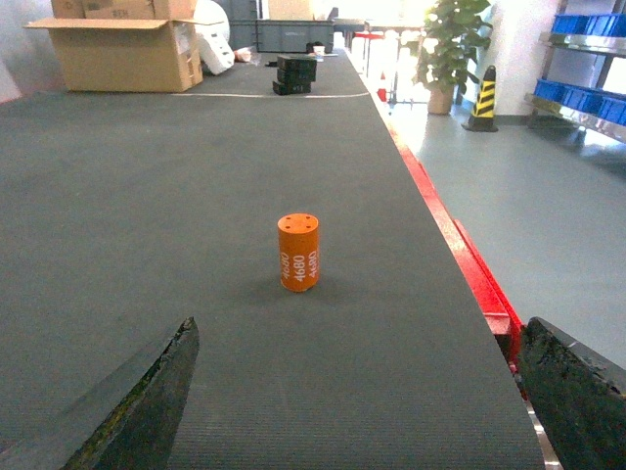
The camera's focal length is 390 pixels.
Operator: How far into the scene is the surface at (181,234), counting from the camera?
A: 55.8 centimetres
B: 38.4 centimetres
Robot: A
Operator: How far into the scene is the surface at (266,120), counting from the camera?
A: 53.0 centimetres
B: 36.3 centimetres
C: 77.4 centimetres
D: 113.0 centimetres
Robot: D
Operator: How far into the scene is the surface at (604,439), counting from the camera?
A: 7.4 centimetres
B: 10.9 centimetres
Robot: A
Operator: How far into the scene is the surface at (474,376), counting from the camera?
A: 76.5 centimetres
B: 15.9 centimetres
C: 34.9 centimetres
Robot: C
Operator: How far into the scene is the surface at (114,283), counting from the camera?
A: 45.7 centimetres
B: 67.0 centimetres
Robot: A
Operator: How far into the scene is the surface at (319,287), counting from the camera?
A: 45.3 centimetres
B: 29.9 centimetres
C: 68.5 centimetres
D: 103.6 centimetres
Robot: A
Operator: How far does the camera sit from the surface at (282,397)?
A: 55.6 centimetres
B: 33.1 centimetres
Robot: B
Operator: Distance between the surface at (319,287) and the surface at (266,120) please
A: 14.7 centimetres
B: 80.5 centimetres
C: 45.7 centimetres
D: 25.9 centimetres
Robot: B
